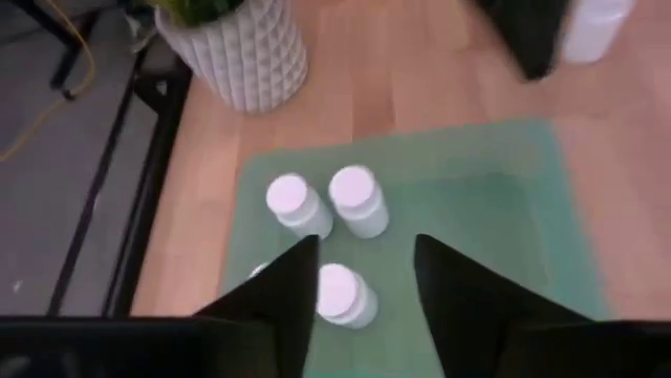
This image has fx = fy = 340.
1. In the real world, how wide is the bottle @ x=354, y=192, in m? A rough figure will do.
Approximately 0.04 metres.
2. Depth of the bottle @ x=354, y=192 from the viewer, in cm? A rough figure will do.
26 centimetres, roughly.
